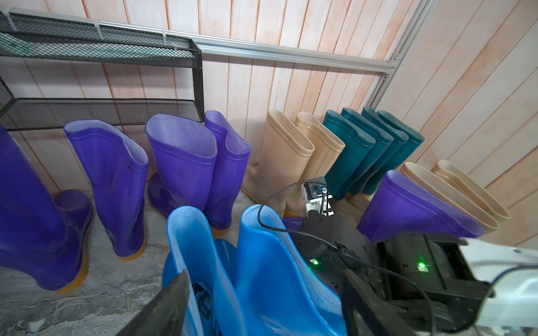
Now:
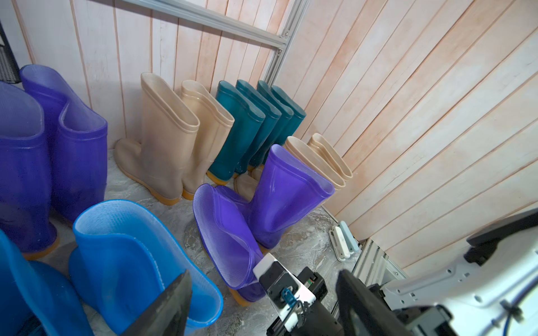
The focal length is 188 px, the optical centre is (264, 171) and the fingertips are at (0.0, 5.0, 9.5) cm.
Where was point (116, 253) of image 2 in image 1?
[263, 249]
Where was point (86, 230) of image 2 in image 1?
[248, 224]
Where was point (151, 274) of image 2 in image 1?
[291, 274]
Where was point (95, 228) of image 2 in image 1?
[252, 224]
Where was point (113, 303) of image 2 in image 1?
[246, 293]
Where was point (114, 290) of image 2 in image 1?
[250, 281]
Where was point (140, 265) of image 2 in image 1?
[279, 265]
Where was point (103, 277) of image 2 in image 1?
[249, 269]
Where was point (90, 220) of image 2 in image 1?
[250, 217]
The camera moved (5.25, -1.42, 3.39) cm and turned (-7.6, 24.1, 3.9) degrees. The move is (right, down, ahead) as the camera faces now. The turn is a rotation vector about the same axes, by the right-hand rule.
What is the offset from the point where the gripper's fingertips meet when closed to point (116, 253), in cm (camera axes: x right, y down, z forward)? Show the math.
Match in image 1: (263, 249)
Lens distortion: small
Corrected for the turn = (263, 249) rotated by (7.6, -24.1, -3.9) degrees = (186, 229)
Shift in x = 186 - 116 = 70 px
Pixels from centre = 186 - 264 = -78 px
Depth = (focal length × move right - pixels from centre × move ahead) / shift = (188 × 5.25 - (-78) × 3.39) / 70 = (987 - (-264.42)) / 70 = 1251.42 / 70 = 17.9 cm
Right of the camera ≈ -14.0 cm
Down from the camera ≈ 7.3 cm
From the fingertips = (right, down, depth) - fingertips = (-14.0, 7.3, 17.9) - (0.0, 5.0, 9.5) = (-14.0, 2.3, 8.4) cm
Between the fingers? no
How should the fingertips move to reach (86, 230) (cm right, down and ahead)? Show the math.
Match in image 1: (248, 224)
Lens distortion: small
Corrected for the turn = (248, 224) rotated by (7.6, -24.1, -3.9) degrees = (165, 207)
Shift in x = 165 - 86 = 79 px
Pixels from centre = 165 - 264 = -99 px
Depth = (focal length × move right - pixels from centre × move ahead) / shift = (188 × 5.25 - (-99) × 3.39) / 79 = (987 - (-335.61)) / 79 = 1322.61 / 79 = 16.7 cm
Right of the camera ≈ -15.8 cm
Down from the camera ≈ 4.9 cm
From the fingertips = (right, down, depth) - fingertips = (-15.8, 4.9, 16.7) - (0.0, 5.0, 9.5) = (-15.8, -0.1, 7.2) cm
Between the fingers? no
